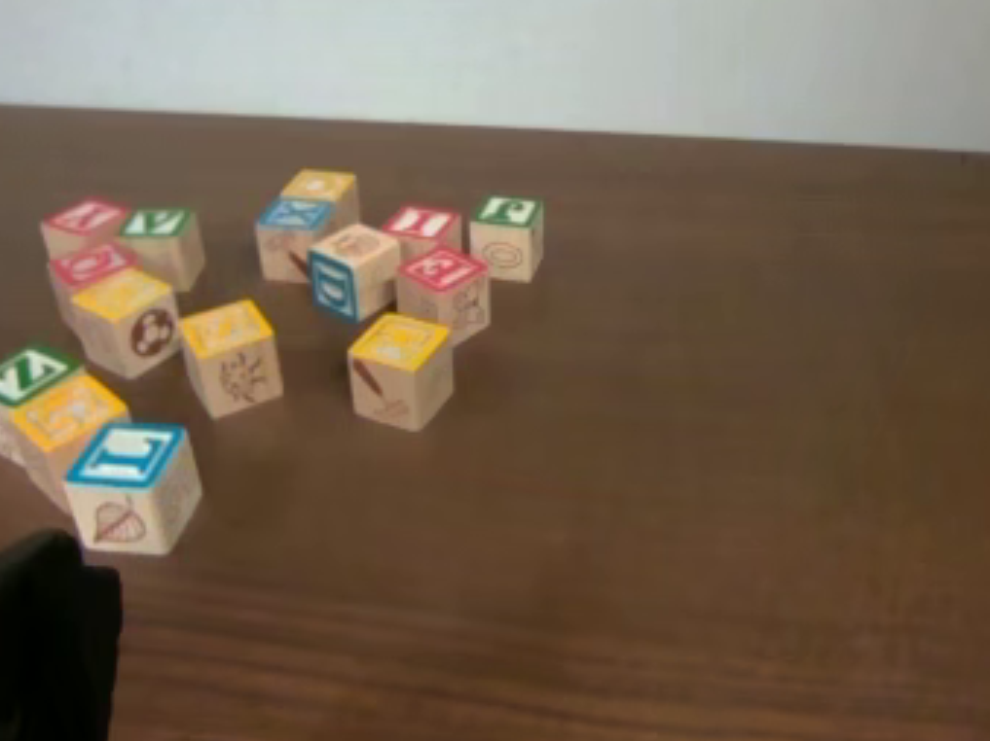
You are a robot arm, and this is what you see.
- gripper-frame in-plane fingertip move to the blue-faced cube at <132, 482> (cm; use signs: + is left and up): [+13.5, -12.2]
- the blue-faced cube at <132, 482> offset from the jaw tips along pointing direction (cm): 16.8
